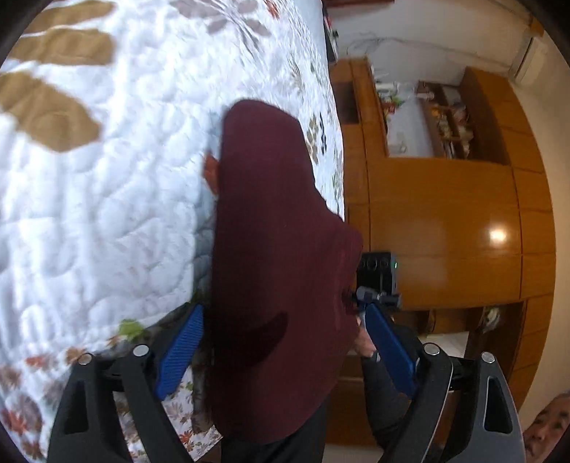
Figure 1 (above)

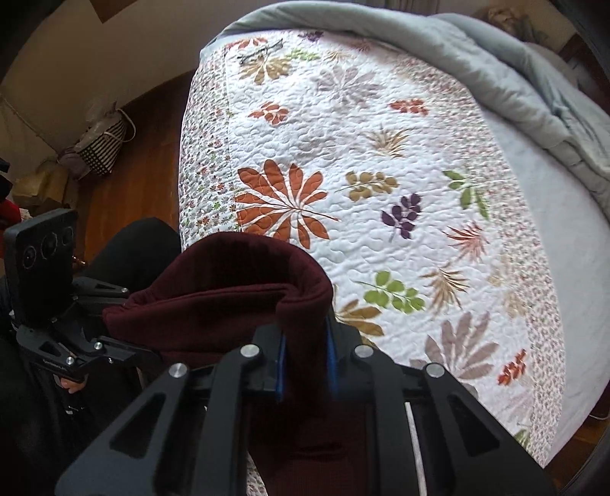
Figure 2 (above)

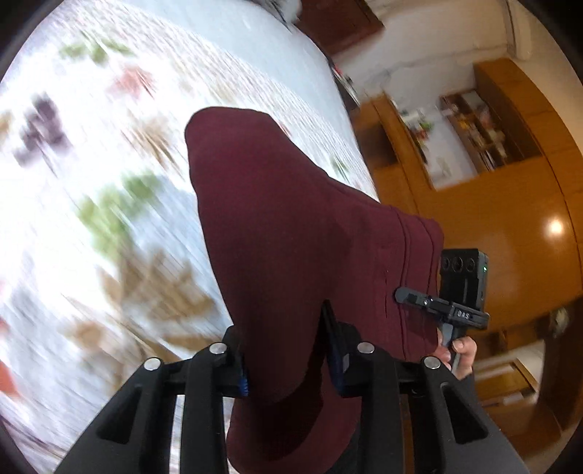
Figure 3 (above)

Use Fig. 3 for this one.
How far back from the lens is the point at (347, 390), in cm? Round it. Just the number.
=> 7
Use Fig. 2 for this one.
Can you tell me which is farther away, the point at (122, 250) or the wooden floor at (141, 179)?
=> wooden floor at (141, 179)
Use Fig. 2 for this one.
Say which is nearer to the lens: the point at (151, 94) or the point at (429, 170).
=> point at (429, 170)
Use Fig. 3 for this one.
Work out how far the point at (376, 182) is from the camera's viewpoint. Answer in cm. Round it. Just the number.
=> 175
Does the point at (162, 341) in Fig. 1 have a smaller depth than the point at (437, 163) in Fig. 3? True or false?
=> True.
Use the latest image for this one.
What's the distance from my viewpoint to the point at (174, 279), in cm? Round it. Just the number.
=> 18
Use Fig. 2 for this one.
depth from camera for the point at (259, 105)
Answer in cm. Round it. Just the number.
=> 41
